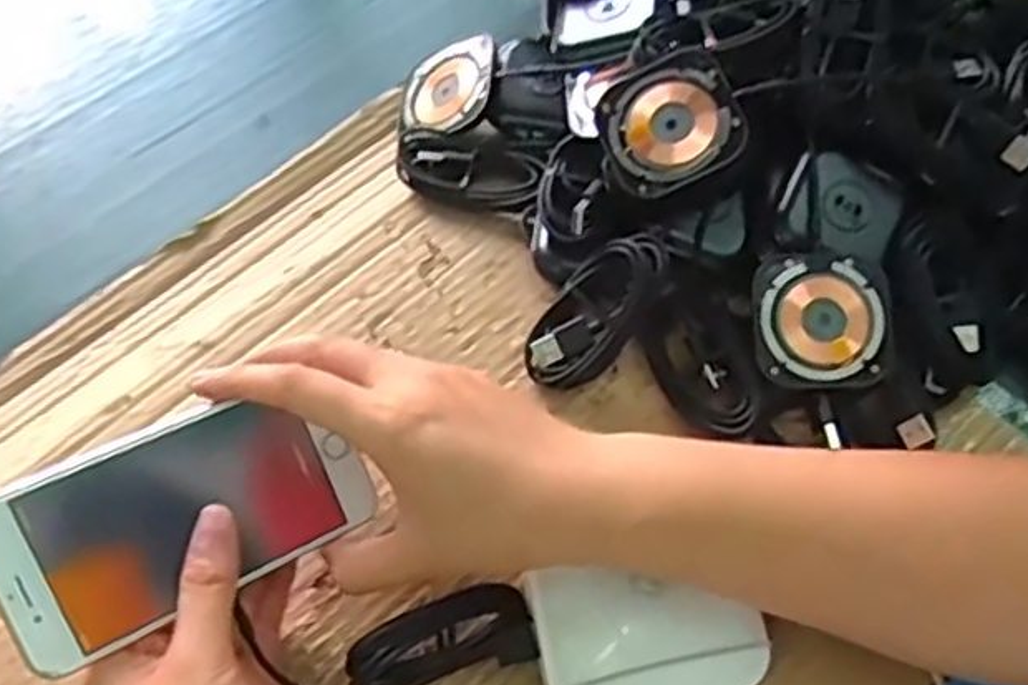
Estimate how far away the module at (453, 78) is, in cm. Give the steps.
Edges: (450, 44), (450, 134)
True span ≈ 4.7 cm
Span in the image = 134 - 44 = 90 px
Focal length ≈ 990 px
Distance = focal length · true span / span in the image = 990 · 4.7 / 90 = 51.7 cm
